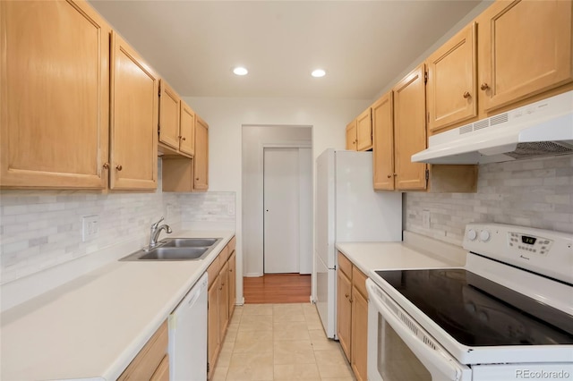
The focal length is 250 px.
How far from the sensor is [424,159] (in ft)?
4.00

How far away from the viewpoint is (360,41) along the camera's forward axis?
1802 mm

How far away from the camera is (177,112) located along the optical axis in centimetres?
194

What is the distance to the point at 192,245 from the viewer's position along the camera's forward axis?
2.25 metres

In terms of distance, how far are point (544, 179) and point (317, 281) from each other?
209 cm

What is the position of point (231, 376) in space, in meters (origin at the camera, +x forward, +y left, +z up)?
(1.79, 0.40, -1.34)

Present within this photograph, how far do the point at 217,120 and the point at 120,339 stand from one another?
251cm

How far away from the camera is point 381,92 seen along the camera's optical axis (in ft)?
8.89

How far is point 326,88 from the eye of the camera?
8.55 feet

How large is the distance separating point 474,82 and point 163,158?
7.86 ft

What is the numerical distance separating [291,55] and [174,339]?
2.00 m

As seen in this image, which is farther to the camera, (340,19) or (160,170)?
(160,170)

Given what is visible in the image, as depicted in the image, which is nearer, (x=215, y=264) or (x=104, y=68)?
(x=104, y=68)

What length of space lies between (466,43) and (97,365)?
184 cm

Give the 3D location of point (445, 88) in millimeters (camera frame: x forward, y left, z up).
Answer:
(1326, -848, 542)

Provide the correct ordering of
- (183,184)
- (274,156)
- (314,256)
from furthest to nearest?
(274,156)
(314,256)
(183,184)

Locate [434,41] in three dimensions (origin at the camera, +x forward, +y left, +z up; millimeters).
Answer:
(1812, -1080, 1087)

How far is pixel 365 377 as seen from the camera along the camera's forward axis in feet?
4.91

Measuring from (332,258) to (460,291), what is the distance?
1124mm

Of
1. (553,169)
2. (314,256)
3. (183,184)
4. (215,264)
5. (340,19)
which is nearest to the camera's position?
(553,169)

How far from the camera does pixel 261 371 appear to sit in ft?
6.02

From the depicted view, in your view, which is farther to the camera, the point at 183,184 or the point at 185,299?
the point at 183,184

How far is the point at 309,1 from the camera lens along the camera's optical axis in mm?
1420
